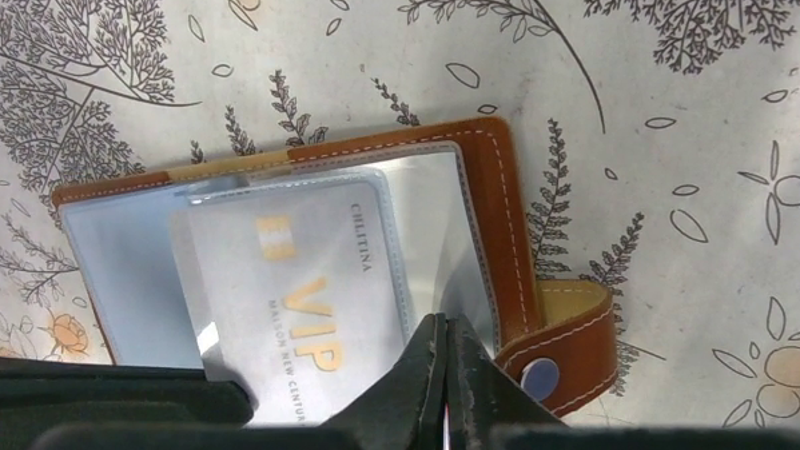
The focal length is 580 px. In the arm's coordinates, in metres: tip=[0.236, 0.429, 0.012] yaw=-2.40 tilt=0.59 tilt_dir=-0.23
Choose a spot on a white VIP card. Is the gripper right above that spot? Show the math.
White VIP card: at (286, 249)
Going straight down, the gripper lands at: (458, 314)
Gap right in the picture ≈ -0.040 m
Gap up in the picture ≈ 0.019 m
Picture right, in the arm's axes = (cos(yaw), sin(yaw)) = (cos(-2.40), sin(-2.40)) = (-0.737, -0.675)
Picture up, in the arm's axes = (-sin(yaw), cos(yaw)) = (0.675, -0.737)
Move = gap right * picture right + gap up * picture up = -0.040 * (-0.737, -0.675) + 0.019 * (0.675, -0.737) = (0.042, 0.013) m
Goal = tip + move = (0.236, 0.429) + (0.042, 0.013) = (0.278, 0.442) m
Distance to move = sqrt(0.042^2 + 0.013^2) = 0.044 m
Lined up (within 0.02 m)? 0.044 >= 0.02, so no
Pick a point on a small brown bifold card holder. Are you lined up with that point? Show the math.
Small brown bifold card holder: at (550, 333)
Going straight down, the gripper lands at: (458, 314)
Gap right in the picture ≈ 0.027 m
Gap up in the picture ≈ 0.004 m
Picture right, in the arm's axes = (cos(yaw), sin(yaw)) = (cos(-2.40), sin(-2.40)) = (-0.737, -0.675)
Picture up, in the arm's axes = (-sin(yaw), cos(yaw)) = (0.675, -0.737)
Move = gap right * picture right + gap up * picture up = 0.027 * (-0.737, -0.675) + 0.004 * (0.675, -0.737) = (-0.017, -0.021) m
Goal = tip + move = (0.236, 0.429) + (-0.017, -0.021) = (0.219, 0.408) m
Distance to move = sqrt((-0.017)^2 + (-0.021)^2) = 0.027 m
Lined up (within 0.02 m)? 0.027 >= 0.02, so no
